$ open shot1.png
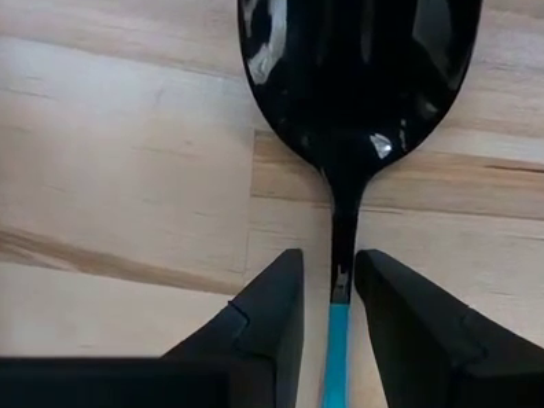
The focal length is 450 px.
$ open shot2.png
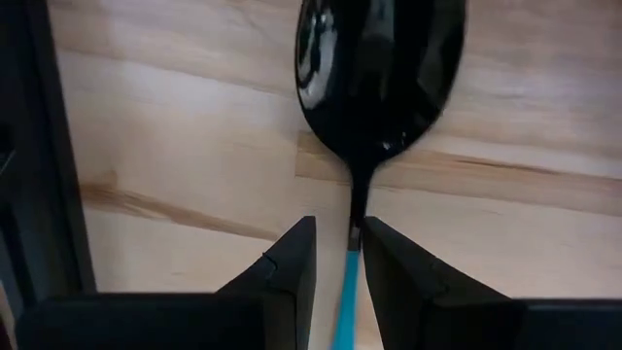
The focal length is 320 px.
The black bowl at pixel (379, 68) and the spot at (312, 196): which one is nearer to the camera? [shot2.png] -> black bowl at pixel (379, 68)
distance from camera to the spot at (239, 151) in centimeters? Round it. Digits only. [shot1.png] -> 10
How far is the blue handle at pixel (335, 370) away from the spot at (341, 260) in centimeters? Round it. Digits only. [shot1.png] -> 3
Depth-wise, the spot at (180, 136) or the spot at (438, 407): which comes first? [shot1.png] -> spot at (438, 407)
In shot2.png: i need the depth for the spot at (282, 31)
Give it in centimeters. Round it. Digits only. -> 10
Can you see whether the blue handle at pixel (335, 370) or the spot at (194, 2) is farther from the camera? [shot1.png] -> blue handle at pixel (335, 370)
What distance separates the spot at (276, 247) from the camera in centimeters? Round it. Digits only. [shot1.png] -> 11
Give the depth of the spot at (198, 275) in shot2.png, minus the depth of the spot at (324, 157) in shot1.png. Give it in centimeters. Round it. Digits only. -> 5
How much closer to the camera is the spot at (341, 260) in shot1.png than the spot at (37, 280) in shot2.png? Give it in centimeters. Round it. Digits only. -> 2
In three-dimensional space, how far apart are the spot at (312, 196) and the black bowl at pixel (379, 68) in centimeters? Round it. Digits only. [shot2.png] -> 5
